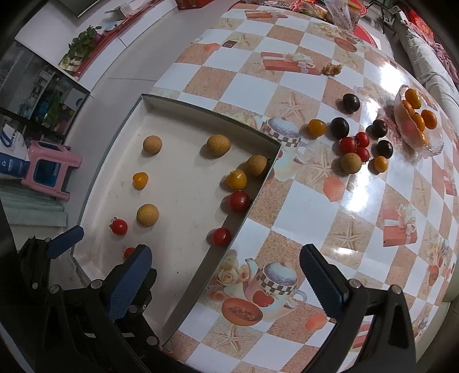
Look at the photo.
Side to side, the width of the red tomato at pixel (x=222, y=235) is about 2 centimetres.
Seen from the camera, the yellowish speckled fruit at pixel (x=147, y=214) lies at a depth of 19 centimetres.
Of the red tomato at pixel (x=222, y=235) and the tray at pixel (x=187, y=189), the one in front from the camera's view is the red tomato.
